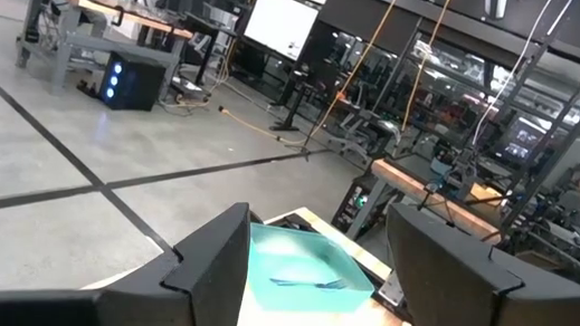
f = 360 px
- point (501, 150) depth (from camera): 3.04 m
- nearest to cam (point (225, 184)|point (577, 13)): Point (225, 184)
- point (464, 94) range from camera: 4.12 m
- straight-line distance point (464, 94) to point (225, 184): 2.96 m
